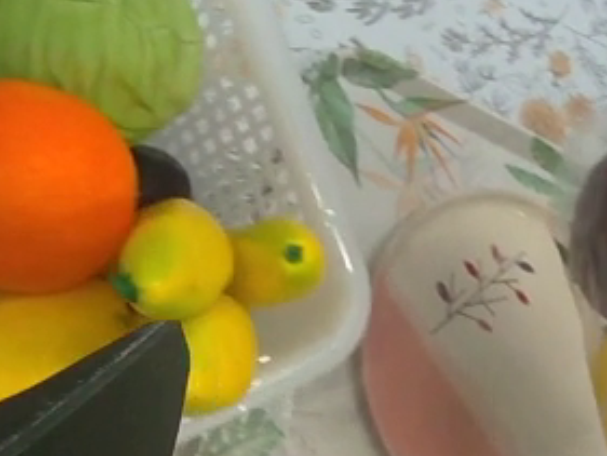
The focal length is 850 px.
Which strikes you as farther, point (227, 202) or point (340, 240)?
point (227, 202)

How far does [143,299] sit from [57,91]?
4.13 inches

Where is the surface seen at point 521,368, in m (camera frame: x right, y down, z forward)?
(0.133, 0.086, 0.504)

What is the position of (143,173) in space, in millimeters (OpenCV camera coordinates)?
(-72, -25, 401)

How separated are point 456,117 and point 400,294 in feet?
0.43

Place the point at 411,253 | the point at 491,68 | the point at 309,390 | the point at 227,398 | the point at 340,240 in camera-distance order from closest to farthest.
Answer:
the point at 227,398 < the point at 340,240 < the point at 309,390 < the point at 411,253 < the point at 491,68

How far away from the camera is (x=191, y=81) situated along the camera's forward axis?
1.201 feet

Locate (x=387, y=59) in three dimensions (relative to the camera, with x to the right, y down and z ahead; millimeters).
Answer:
(52, -102, 512)

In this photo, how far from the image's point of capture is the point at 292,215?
382 mm

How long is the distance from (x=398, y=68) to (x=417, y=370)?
0.18 m

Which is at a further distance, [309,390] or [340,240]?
[309,390]

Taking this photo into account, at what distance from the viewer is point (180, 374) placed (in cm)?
15.1

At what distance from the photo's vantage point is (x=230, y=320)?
281mm

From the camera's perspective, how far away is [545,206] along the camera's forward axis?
0.55m

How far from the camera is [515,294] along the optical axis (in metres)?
0.52

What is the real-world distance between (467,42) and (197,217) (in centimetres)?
33.9

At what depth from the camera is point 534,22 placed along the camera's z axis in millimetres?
602

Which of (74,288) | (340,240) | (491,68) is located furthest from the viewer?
(491,68)

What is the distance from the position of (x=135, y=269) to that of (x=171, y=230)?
2.2 centimetres

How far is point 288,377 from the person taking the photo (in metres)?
0.34

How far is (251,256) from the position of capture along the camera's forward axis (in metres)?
0.31

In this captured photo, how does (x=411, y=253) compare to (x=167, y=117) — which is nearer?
(x=167, y=117)

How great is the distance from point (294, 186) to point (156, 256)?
0.14m
